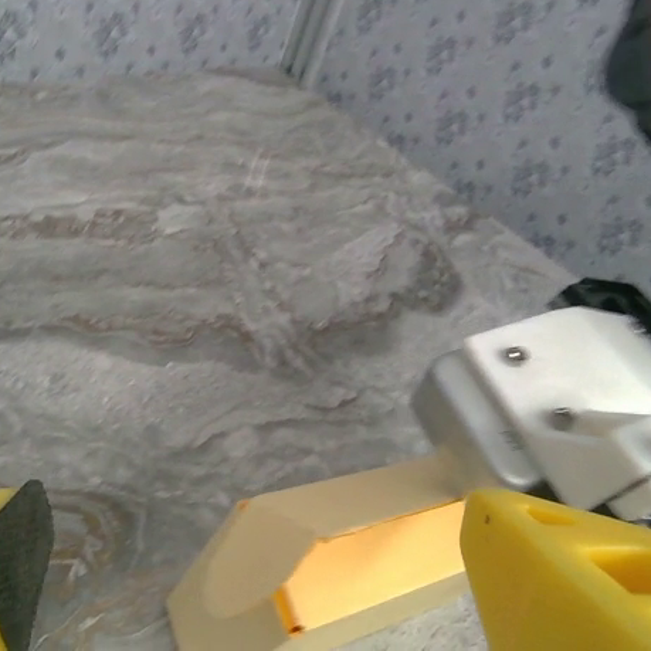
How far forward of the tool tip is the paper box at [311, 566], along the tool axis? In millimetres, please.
40 millimetres

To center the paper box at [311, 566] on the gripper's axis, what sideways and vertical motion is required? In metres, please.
right by 0.017 metres, down by 0.059 metres

